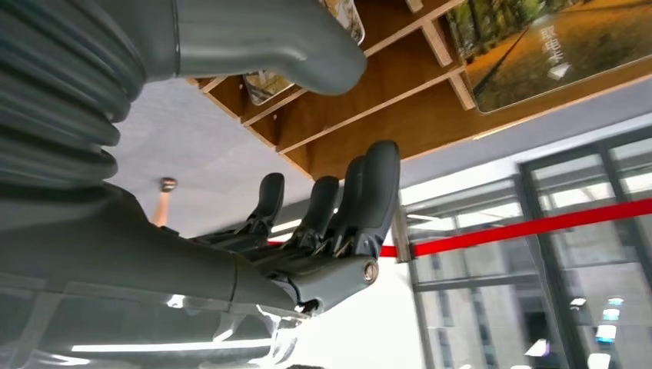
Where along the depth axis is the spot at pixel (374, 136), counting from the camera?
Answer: Estimated at 170 millimeters.
